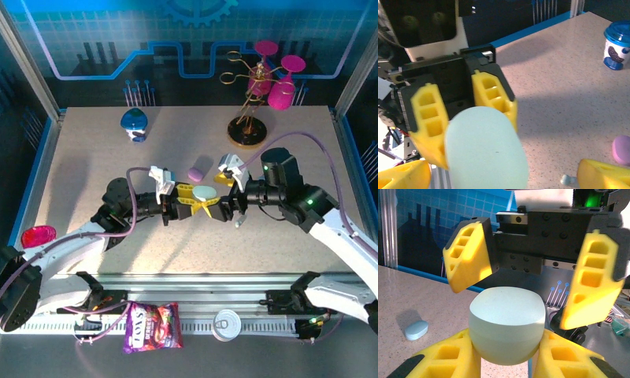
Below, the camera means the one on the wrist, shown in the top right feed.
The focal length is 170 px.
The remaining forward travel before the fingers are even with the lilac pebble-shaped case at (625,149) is 190 mm.
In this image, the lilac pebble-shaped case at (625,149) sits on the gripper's right.
